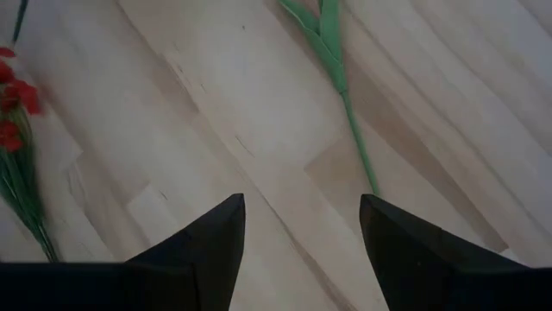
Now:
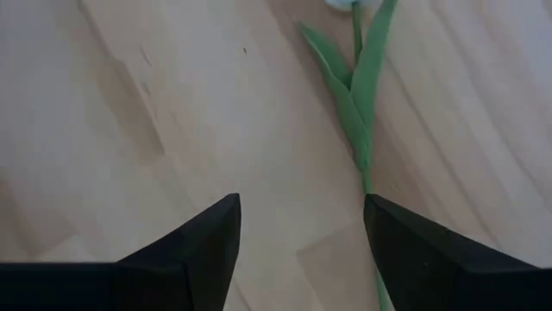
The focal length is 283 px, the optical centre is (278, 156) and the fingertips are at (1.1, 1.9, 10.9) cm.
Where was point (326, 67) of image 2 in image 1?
[299, 22]
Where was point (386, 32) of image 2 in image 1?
out of view
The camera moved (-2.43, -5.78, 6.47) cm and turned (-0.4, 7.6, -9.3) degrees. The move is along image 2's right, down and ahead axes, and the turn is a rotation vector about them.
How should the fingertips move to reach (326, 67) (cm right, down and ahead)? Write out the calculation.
Same point in image 1: (299, 22)
Lens distortion: small
Without the rotation = (299, 22) rotated by (0.4, -7.6, 9.3) degrees = (283, 23)
Disparity in y = 23 − 67 = -44 px
Pixels from centre = 23 − 156 = -133 px
Depth = (focal length × move down − pixels from centre × move ahead) / disparity = (283 × (-5.78) − (-133) × 6.47) / (-44) = (-1635.74 − (-860.51)) / (-44) = -775.23 / (-44) = 17.6 cm
Right of the camera = (x − centre x) × depth / focal length = (326 − 278) × 17.6 / 283 = 3.0 cm
Down from the camera = (y − centre y) × depth / focal length = (67 − 156) × 17.6 / 283 = -5.5 cm
From the fingertips = (right, down, depth) − fingertips = (3.0, -5.5, 17.6) − (1.1, 1.9, 10.9) = (1.9, -7.4, 6.7) cm
Between the fingers? no
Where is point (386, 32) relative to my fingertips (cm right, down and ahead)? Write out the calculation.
Same point in image 1: out of view, so can't triangulate
Depth by eye ≈ 17.7 cm
Right of the camera ≈ 6.9 cm
Down from the camera ≈ -7.9 cm
From the fingertips = (right, down, depth) − fingertips = (6.9, -7.9, 17.7) − (1.1, 1.9, 10.9) = (5.8, -9.8, 6.8) cm
Between the fingers? no
